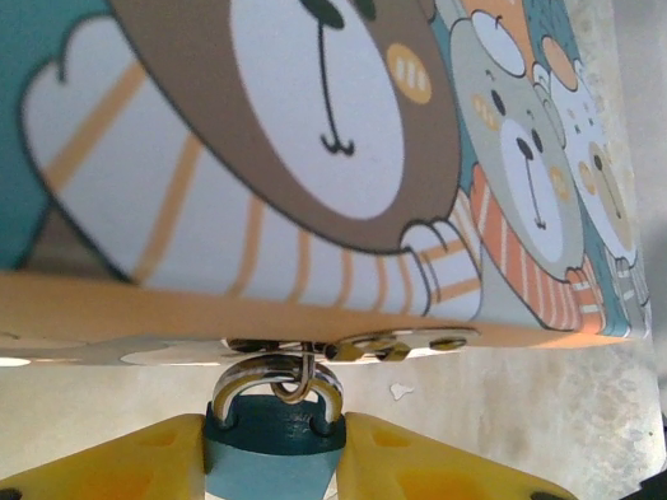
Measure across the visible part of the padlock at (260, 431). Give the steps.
Physical size ≈ 2.4 cm
Edge pixels: (204, 431), (345, 431)
Apparent size = 345 − 204 = 141 px
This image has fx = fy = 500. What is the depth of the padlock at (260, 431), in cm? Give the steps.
Depth = focal length × physical size / apparent size = 500 × 2.4 / 141 = 8.5 cm
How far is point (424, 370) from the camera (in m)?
0.217
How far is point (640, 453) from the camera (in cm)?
44.0
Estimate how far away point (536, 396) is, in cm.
29.5
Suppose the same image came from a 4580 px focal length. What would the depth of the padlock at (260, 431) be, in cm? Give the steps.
Depth = focal length × physical size / apparent size = 4580 × 2.4 / 141 = 78.0 cm
